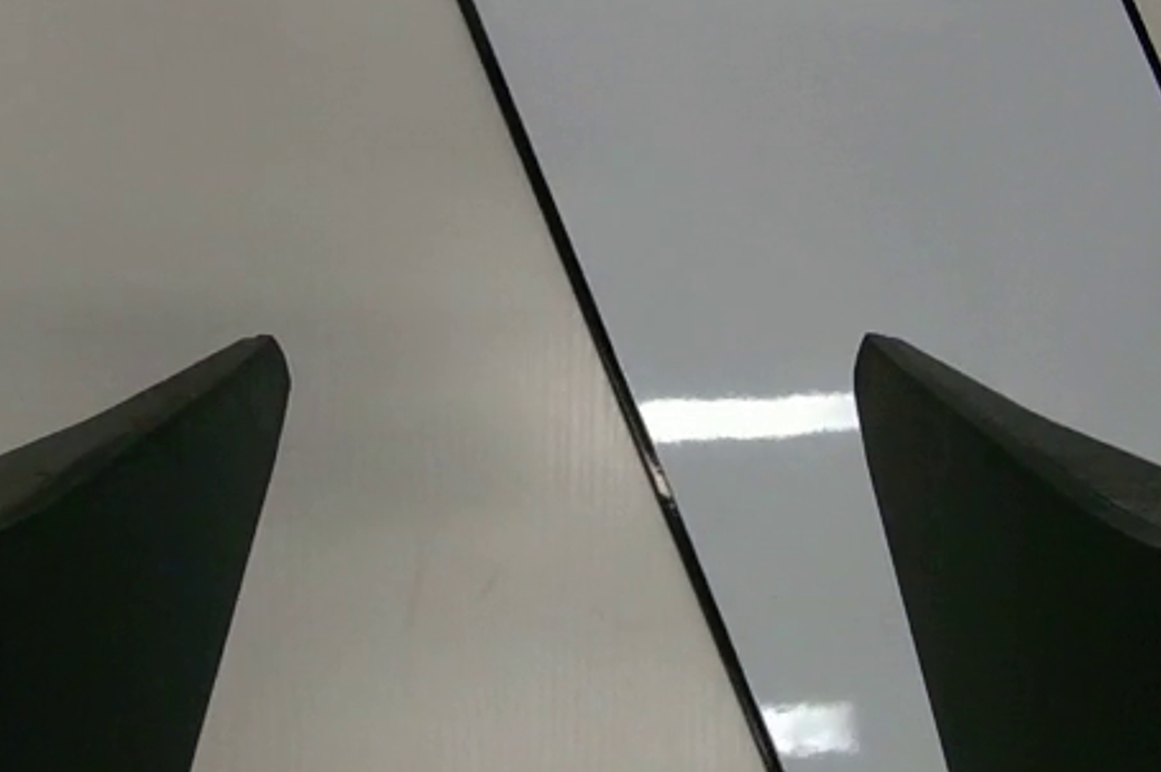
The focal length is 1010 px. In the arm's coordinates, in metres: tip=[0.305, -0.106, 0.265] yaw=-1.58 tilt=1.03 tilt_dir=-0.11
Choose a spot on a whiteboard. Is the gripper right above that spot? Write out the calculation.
Whiteboard: at (824, 72)
Going straight down, the gripper lands at: (479, 371)
Offset right in the picture: about 0.149 m
Offset up in the picture: about 0.128 m
Picture right, in the arm's axes = (cos(yaw), sin(yaw)) = (cos(-1.58), sin(-1.58)) = (-0.009, -1.000)
Picture up, in the arm's axes = (-sin(yaw), cos(yaw)) = (1.000, -0.009)
Move = offset right * picture right + offset up * picture up = 0.149 * (-0.009, -1.000) + 0.128 * (1.000, -0.009) = (0.127, -0.150) m
New position = tip + move = (0.305, -0.106) + (0.127, -0.150) = (0.432, -0.256) m
Distance to move = sqrt(0.127^2 + (-0.150)^2) = 0.197 m
Lined up (within 0.02 m)? 0.197 >= 0.02, so no
